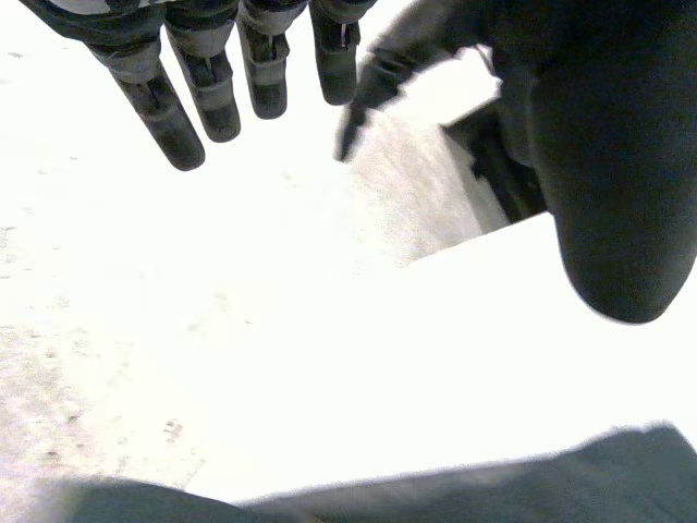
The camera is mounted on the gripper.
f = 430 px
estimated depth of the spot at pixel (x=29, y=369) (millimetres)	478
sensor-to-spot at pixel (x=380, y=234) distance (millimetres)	1081
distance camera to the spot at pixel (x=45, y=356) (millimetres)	492
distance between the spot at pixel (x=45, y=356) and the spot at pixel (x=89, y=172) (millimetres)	253
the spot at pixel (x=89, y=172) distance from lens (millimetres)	587
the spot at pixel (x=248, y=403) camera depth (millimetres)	669
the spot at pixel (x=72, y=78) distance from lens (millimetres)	602
